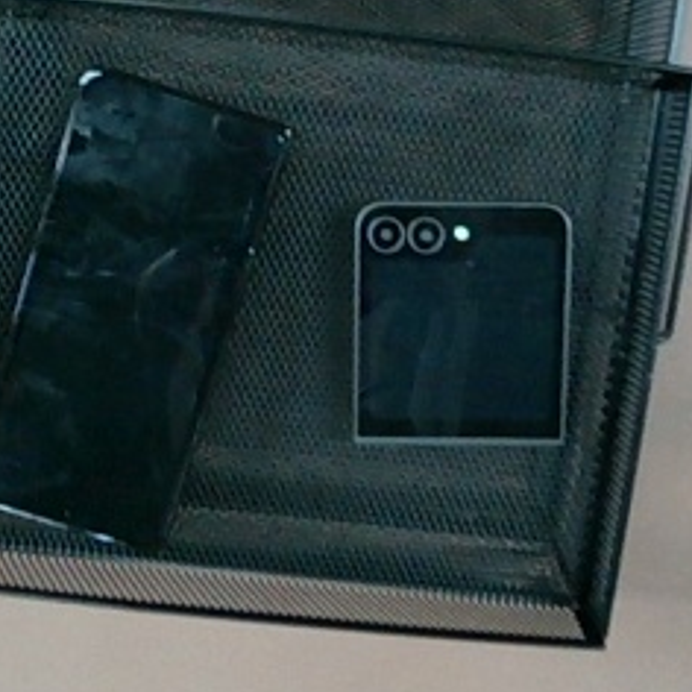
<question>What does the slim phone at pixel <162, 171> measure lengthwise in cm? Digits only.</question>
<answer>15.9</answer>
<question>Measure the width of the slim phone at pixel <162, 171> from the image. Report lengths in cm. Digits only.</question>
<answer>7.0</answer>
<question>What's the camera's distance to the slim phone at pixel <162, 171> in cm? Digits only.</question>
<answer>37.7</answer>
